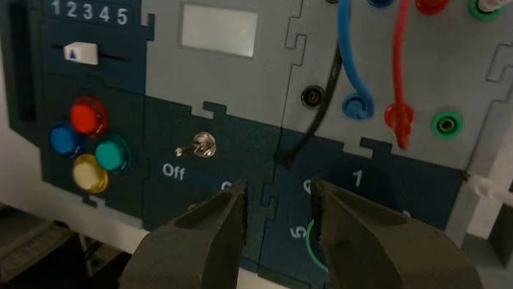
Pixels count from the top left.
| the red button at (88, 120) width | 2.6 cm. |
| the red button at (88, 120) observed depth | 22.7 cm. |
